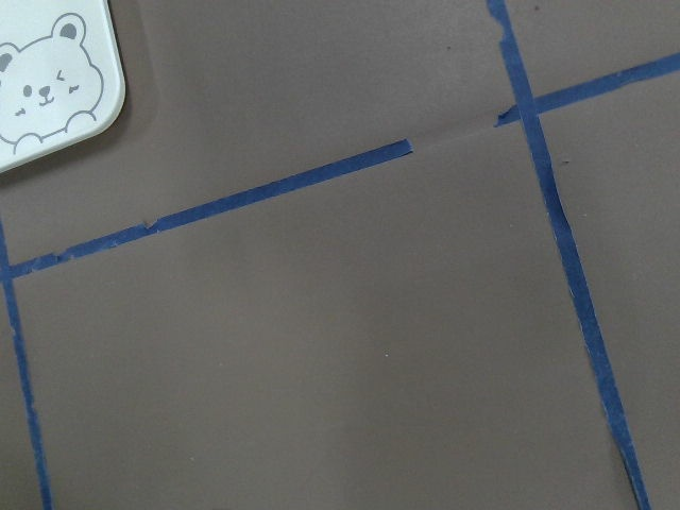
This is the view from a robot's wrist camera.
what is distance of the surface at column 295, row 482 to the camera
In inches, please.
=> The z-distance from the camera to the surface at column 295, row 482 is 12.7 inches.
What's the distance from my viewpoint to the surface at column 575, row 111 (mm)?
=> The camera sees the surface at column 575, row 111 at a depth of 288 millimeters.
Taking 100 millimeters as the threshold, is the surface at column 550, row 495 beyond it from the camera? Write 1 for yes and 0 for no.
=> 1
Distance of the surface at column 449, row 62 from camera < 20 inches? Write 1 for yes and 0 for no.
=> 1
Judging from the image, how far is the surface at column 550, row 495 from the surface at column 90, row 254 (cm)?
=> The surface at column 90, row 254 lies at a distance from the surface at column 550, row 495 of about 34.7 centimeters.
